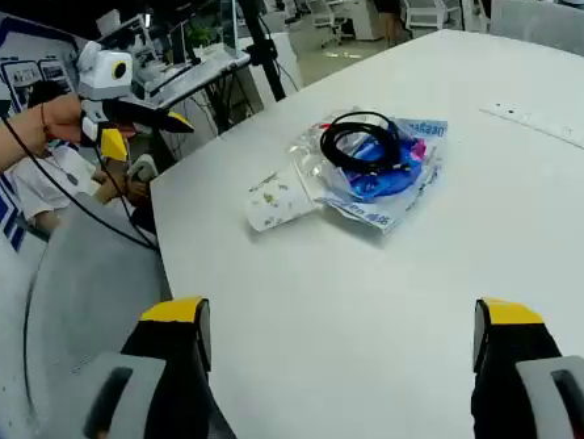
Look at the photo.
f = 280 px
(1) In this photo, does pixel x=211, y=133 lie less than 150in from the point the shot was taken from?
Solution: Yep.
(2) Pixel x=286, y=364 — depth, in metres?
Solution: ~0.234m.
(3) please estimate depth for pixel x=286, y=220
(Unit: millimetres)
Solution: ~336mm.
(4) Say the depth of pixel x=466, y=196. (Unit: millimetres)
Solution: ~282mm.
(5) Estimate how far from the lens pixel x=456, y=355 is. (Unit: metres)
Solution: ~0.181m.
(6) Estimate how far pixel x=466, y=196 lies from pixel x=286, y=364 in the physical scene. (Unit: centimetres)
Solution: ~27.1cm.
